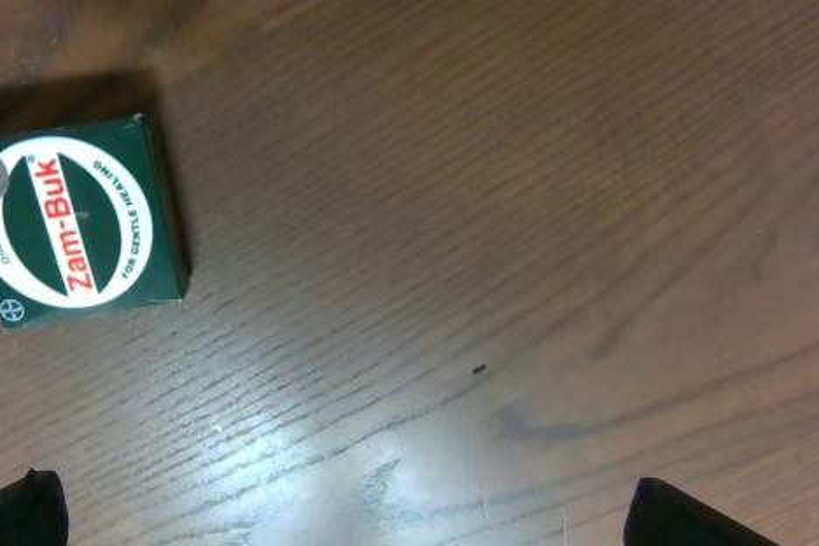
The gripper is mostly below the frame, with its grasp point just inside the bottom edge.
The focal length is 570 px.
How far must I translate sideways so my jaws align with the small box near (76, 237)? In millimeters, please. left 87
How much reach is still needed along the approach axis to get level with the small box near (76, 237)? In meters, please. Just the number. 0.104
